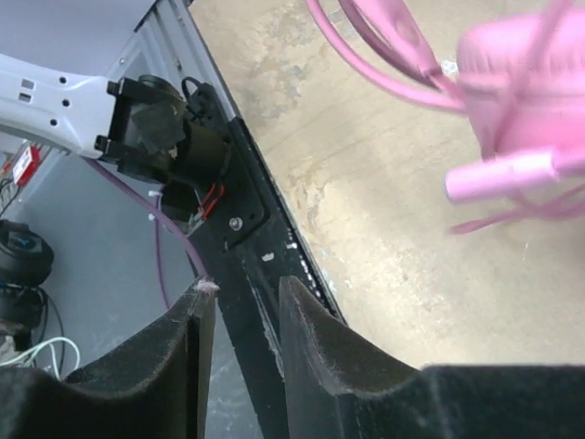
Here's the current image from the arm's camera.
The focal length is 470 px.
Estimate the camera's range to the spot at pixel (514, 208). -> I'd estimate 33.7 cm.
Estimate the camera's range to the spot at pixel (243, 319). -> I'd estimate 45.5 cm.
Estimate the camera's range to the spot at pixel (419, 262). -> I'd estimate 37.0 cm.
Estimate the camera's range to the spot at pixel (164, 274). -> I'd estimate 54.0 cm.
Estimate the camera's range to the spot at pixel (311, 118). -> I'd estimate 45.8 cm.
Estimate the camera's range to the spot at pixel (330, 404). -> I'd estimate 5.7 cm.
